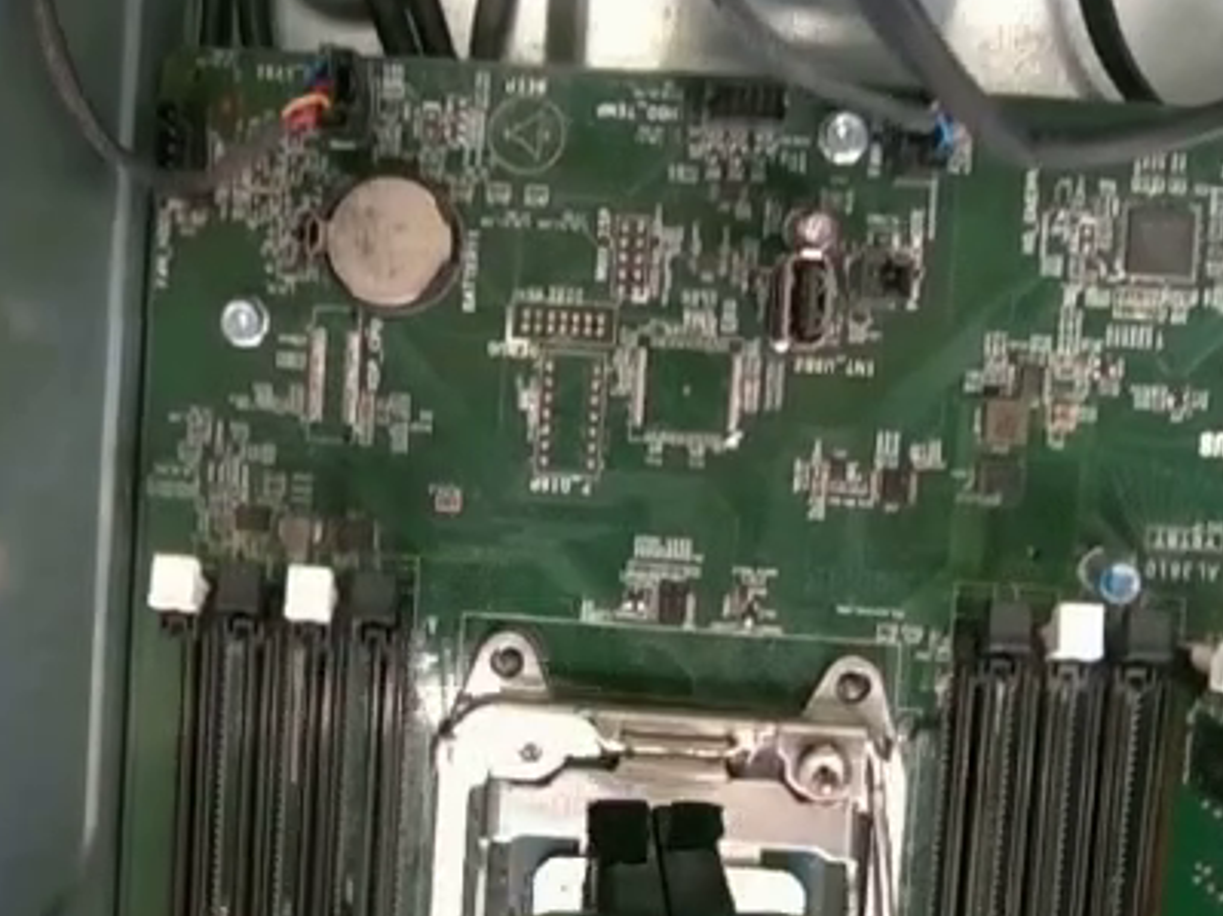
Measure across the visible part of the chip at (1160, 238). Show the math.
Actual size: about 1.2 cm
Edge pixels: (1160, 203), (1160, 280)
Apparent size = 280 - 203 = 77 px
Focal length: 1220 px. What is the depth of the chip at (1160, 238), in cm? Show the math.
Distance from the camera = focal length * actual size / apparent size = 1220 * 1.2 / 77 = 19.0 cm
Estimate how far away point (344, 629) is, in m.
0.191
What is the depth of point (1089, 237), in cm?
19.4
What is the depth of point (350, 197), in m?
0.191
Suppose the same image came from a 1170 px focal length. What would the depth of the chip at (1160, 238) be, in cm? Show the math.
Distance from the camera = focal length * actual size / apparent size = 1170 * 1.2 / 77 = 18.2 cm
